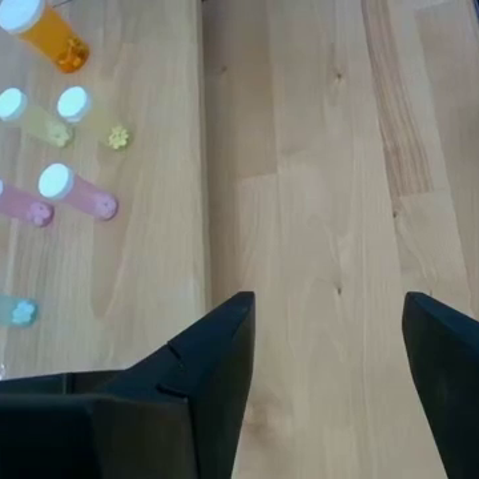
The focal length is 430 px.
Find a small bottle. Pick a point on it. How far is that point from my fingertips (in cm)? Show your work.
Where the fingertips would meet: at (328, 318), depth ≈ 11.0 cm
Small bottle: at (64, 186), depth ≈ 31.3 cm
Forward = object depth − fingertip depth = 31.3 − 11.0 = 20.3 cm
Right of the fingertips ≈ -17.4 cm
Down from the fingertips ≈ -6.0 cm
Straight-line distance = √(forward² + right² + down²) = √(20.3² + (-17.4)² + (-6.0)²) = 27.4 cm
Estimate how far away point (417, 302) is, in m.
0.098
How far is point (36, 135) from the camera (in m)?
0.386
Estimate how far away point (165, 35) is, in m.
0.409
